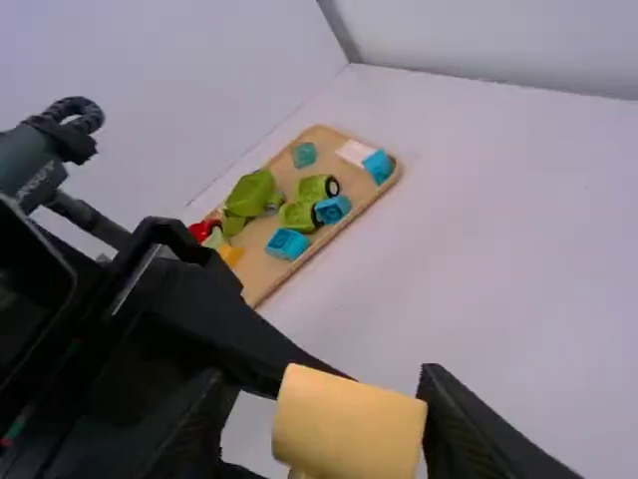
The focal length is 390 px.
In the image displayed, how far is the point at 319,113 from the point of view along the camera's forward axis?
0.728 metres

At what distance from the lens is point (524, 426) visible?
25.3 centimetres

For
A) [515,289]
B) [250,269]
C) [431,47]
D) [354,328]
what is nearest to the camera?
[515,289]

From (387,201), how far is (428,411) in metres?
0.398

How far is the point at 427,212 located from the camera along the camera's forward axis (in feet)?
1.384

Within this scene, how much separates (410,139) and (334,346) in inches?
11.90

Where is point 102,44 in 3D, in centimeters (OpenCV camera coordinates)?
(-34.8, -31.9, 61.8)

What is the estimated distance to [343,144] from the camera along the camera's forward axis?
599mm

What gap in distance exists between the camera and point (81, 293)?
0.390 feet

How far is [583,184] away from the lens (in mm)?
343

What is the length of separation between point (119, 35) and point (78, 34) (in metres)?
0.057

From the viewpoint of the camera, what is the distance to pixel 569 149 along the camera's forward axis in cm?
37.5

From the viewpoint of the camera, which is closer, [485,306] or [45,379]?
[45,379]

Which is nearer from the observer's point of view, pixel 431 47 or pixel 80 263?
pixel 80 263

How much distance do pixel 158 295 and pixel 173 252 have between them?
3.1 cm

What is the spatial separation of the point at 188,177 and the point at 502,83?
56.5 cm

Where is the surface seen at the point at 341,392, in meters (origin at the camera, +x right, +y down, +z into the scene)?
(0.005, 0.033, 0.086)

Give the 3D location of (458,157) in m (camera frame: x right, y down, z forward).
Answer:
(0.159, -0.101, 0.452)

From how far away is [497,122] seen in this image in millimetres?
454

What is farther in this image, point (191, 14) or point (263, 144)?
point (263, 144)

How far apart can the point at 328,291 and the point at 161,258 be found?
304mm

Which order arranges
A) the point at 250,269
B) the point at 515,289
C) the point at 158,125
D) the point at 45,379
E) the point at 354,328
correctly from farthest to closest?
the point at 158,125
the point at 250,269
the point at 354,328
the point at 515,289
the point at 45,379

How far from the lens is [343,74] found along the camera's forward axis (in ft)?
2.580

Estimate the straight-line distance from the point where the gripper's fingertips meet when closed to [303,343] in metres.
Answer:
0.311

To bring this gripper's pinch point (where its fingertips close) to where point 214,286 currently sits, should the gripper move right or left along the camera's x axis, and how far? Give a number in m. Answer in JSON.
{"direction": "left", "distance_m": 0.033}

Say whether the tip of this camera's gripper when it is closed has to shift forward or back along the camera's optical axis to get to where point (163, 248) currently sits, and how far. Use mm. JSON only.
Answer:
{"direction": "forward", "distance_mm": 41}

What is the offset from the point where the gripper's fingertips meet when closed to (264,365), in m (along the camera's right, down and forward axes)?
(-0.015, -0.003, 0.009)
